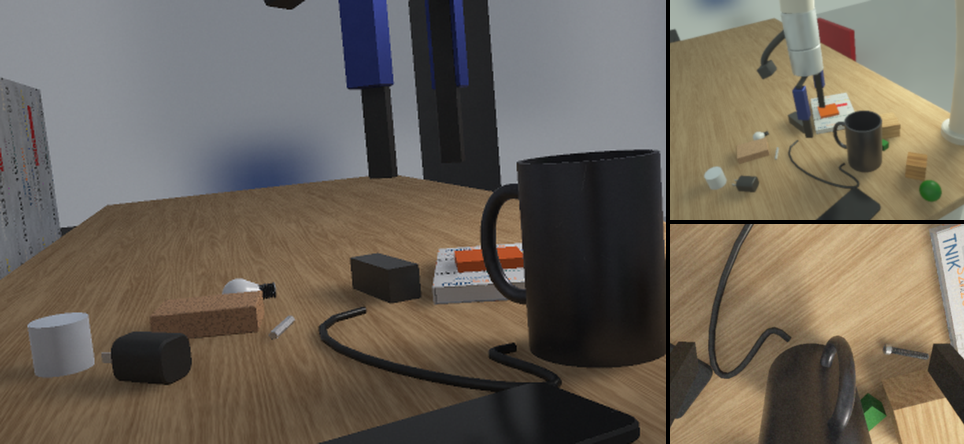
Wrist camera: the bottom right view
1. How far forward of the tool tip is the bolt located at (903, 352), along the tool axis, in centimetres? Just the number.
10.6
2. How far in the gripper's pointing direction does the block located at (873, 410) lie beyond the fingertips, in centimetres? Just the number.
9.6
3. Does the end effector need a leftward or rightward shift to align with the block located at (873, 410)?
right
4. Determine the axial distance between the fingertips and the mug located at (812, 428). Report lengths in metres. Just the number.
0.018
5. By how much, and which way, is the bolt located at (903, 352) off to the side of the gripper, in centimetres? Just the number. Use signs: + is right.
+8.5
